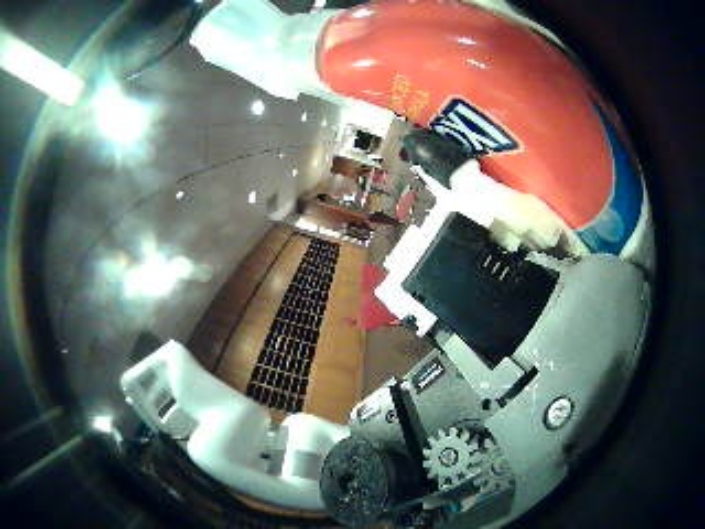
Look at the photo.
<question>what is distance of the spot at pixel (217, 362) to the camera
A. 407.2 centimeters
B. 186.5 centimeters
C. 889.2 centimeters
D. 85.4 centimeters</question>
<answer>B</answer>
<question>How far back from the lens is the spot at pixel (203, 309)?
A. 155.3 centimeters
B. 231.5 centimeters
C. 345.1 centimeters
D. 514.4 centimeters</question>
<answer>B</answer>
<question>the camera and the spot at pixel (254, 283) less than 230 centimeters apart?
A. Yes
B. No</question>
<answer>B</answer>
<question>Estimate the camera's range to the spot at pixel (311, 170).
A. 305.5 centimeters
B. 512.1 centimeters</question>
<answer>B</answer>
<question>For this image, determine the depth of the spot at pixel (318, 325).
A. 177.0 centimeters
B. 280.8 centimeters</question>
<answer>B</answer>
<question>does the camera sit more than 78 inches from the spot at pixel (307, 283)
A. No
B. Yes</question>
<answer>B</answer>
